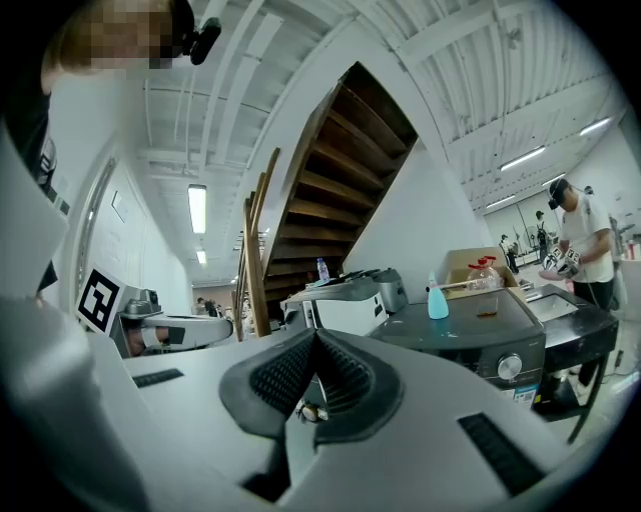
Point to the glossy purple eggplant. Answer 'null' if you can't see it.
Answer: null
Is there a staircase in view?
Answer: yes
